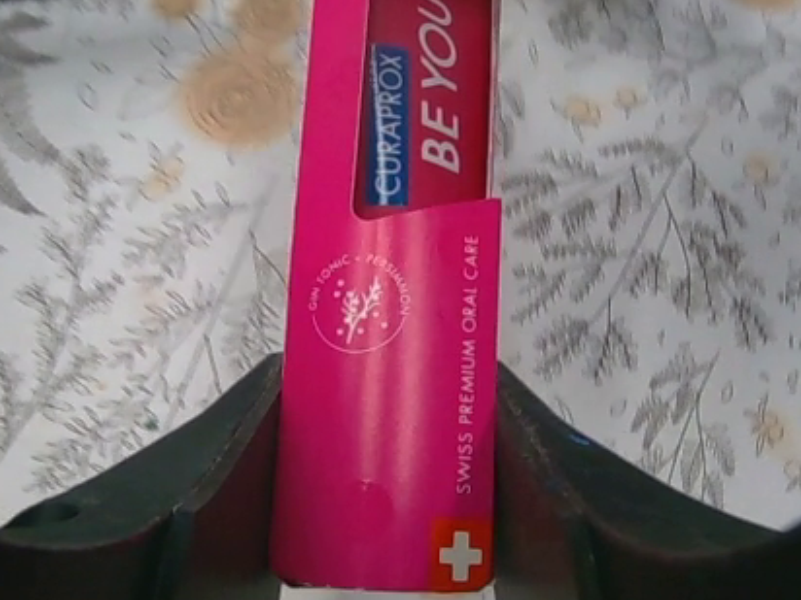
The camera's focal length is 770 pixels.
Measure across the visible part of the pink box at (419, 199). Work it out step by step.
Physical size ≈ 3.4 cm
Edges: (297, 196), (497, 202)
Apparent size = √((497 − 297)² + (202 − 196)²) = 200 px
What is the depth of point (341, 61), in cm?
13.4
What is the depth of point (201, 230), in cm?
26.6
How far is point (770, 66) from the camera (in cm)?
29.8
